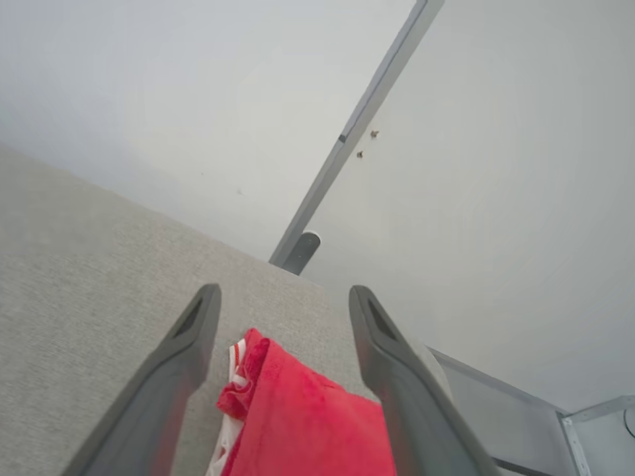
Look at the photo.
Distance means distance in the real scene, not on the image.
(1) Please estimate how far the spot at (569, 252) lies from the spot at (477, 51).
Solution: 0.423 m
(2) From where this photo was taken, how far away is the spot at (71, 68)?
Solution: About 0.422 m from the camera.
(3) How far is the spot at (537, 182) from where the picture was taken?
Solution: I'd say 0.551 m.
(4) Looking at this photo, what's the depth of the spot at (477, 51)?
Solution: 0.423 m, roughly.
